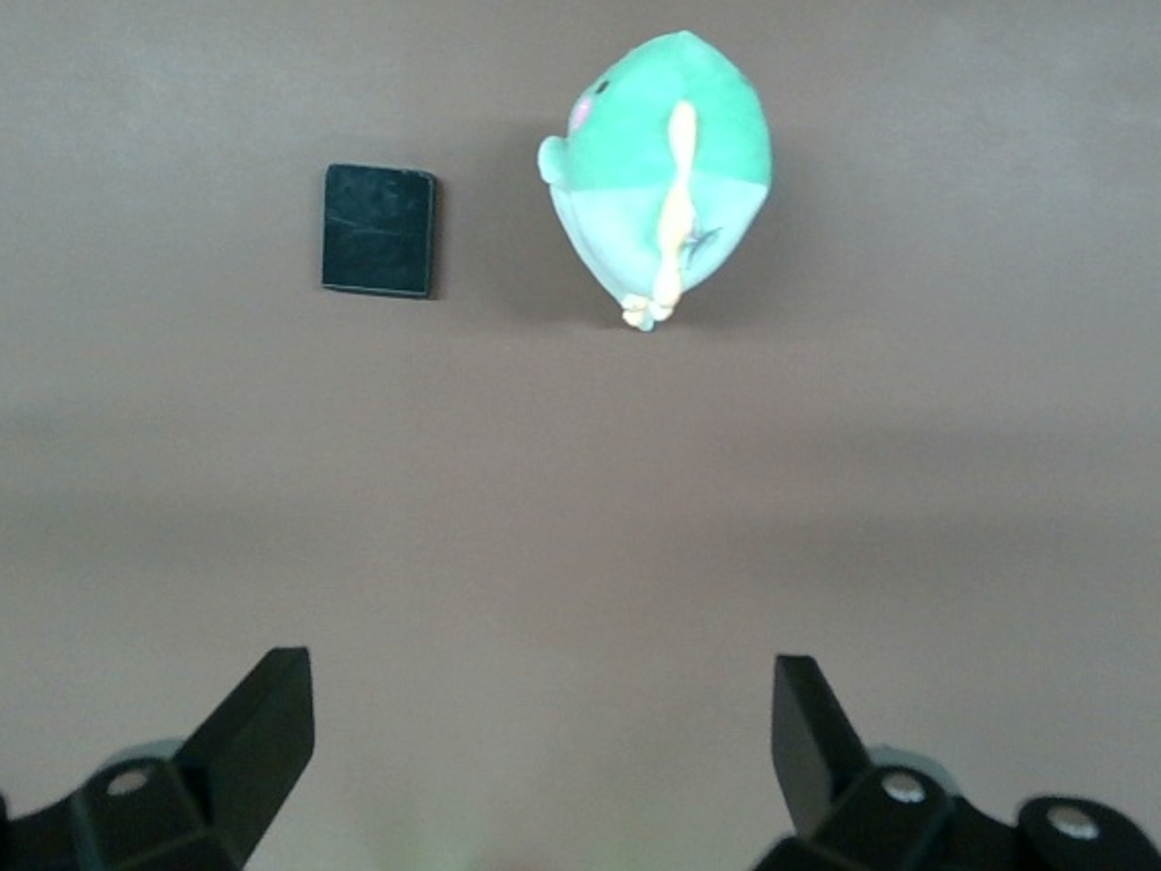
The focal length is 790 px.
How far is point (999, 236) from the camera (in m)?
0.548
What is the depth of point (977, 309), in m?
0.558
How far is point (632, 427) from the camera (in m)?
0.568
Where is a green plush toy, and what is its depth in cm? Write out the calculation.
Pixel: (658, 175)
Endpoints: (582, 96), (734, 248)
Apparent span = √((734 - 582)² + (248 - 96)²) = 215 px
Physical span ≈ 10.6 cm
Depth = focal length · physical span / apparent span = 790 · 10.6 / 215 = 38.9 cm
